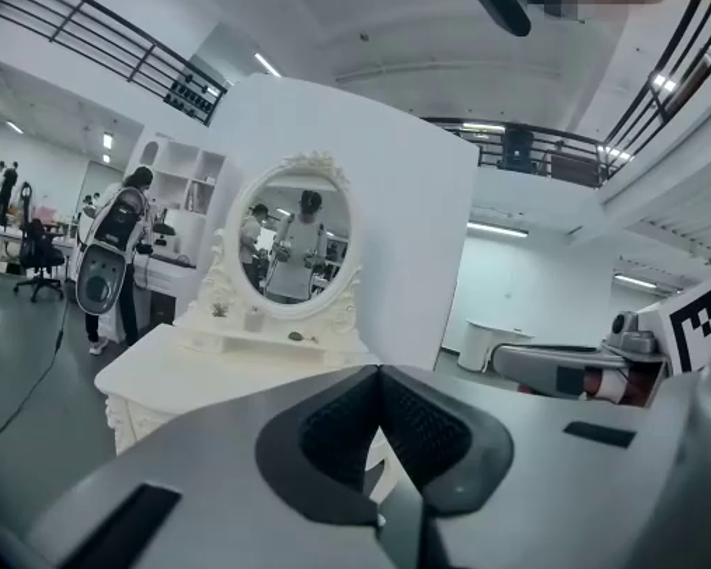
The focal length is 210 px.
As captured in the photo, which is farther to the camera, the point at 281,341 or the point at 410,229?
the point at 410,229

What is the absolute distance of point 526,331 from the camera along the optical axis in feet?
9.373

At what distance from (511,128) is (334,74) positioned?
183.62 inches

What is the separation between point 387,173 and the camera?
1.159 m

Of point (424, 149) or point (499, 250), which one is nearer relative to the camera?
point (424, 149)

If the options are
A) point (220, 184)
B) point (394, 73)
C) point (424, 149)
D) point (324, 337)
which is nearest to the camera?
point (324, 337)

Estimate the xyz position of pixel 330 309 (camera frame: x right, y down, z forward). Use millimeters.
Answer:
(-110, 107, 923)

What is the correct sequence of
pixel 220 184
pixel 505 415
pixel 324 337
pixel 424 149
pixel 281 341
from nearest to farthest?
pixel 505 415
pixel 281 341
pixel 324 337
pixel 424 149
pixel 220 184

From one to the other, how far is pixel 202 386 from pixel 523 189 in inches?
132.42

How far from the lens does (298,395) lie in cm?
7.7

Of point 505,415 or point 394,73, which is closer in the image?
point 505,415

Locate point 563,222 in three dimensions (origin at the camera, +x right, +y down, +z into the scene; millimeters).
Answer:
(3173, -884, 2248)

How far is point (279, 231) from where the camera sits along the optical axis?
2.846ft

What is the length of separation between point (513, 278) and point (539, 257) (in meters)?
0.604

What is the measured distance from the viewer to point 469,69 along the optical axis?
8.800ft

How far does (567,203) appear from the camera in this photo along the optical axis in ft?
6.004

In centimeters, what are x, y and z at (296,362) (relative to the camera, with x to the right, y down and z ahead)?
(-23.7, 31.2, 83.1)

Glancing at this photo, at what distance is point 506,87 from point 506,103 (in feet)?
1.507

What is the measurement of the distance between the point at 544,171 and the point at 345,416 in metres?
3.440

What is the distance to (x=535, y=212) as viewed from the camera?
2.364m

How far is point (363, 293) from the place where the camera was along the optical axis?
3.883ft

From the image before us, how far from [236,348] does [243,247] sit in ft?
1.273

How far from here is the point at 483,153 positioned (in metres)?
2.328
